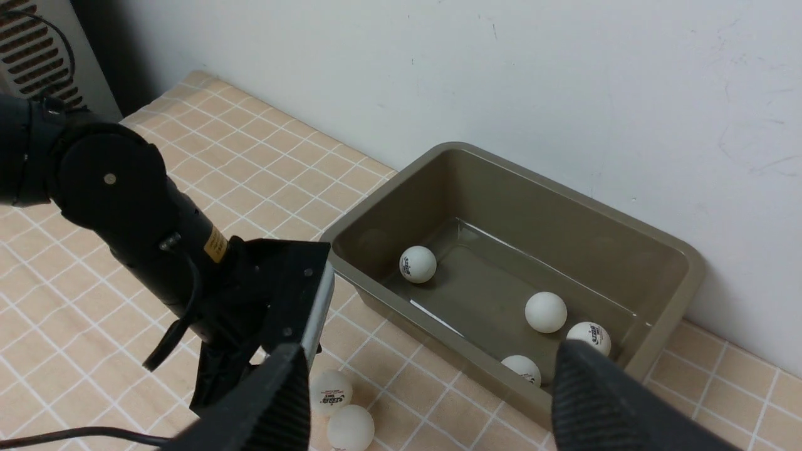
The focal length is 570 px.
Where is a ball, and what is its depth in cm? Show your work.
Pixel: (547, 312)
Edge pixels: (531, 297), (561, 327)
Size in pixels = sqrt((561 - 531)^2 + (327 - 297)^2) = 42 px
Actual size: about 3.9 cm
Distance = focal length * actual size / size in pixels = 570 * 3.9 / 42 = 52.9 cm
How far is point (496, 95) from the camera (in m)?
0.579
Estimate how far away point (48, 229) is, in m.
0.686
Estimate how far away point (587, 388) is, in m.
0.100
